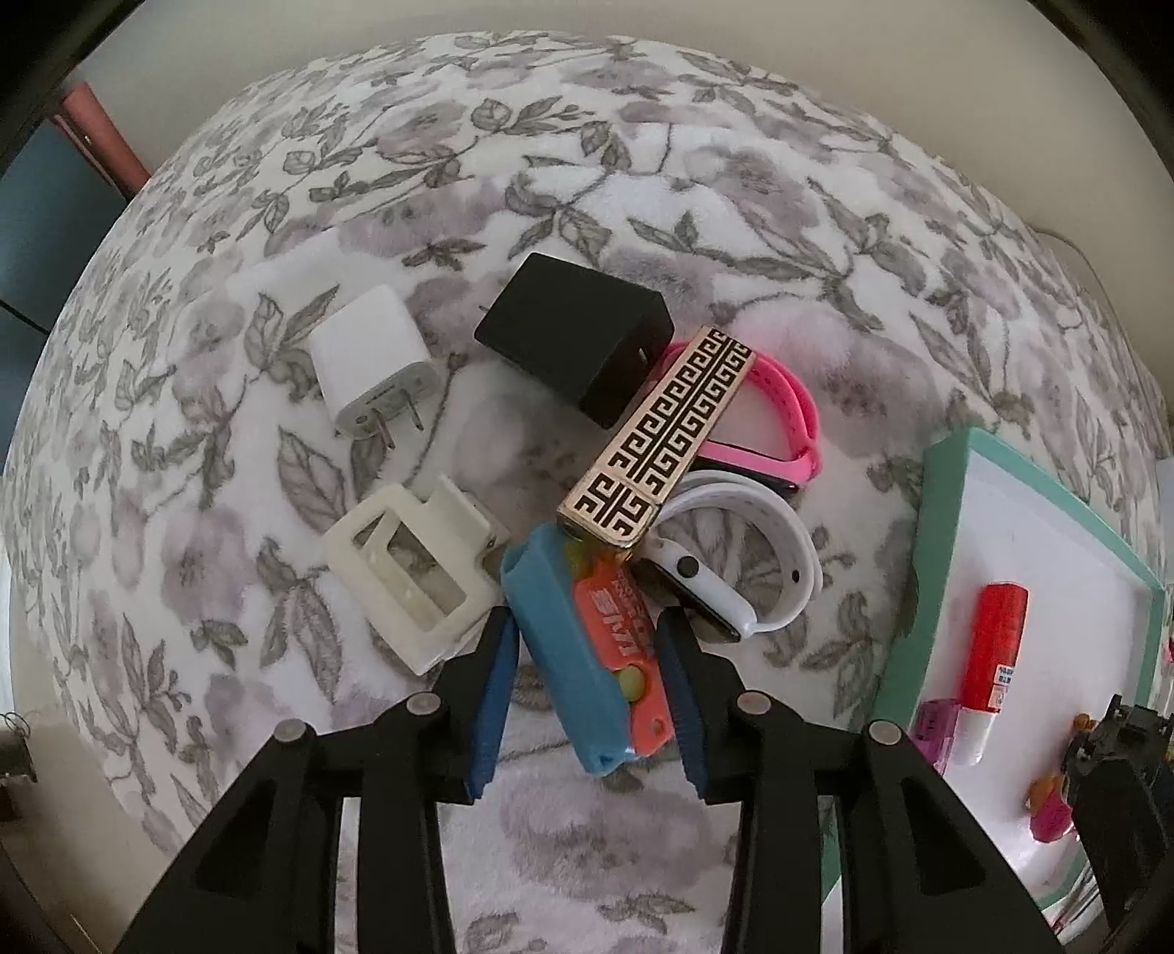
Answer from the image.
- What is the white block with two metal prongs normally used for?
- Charging electronic devices
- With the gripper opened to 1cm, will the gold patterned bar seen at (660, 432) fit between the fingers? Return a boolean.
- False
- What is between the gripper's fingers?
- A blue and orange plastic object
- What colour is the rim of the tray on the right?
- Mint green
